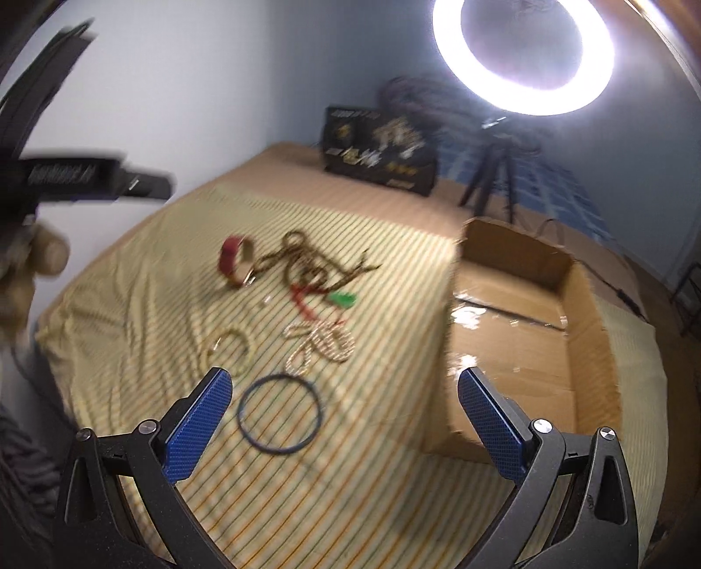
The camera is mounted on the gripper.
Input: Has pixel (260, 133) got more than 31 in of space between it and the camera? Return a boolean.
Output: false
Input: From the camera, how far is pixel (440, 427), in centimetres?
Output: 14.7 cm
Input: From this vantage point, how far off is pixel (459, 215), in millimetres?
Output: 431 mm
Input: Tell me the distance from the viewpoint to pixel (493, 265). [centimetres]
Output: 31.4 cm
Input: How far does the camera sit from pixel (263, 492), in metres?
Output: 0.150 m
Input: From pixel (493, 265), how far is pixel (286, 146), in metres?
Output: 0.597 m
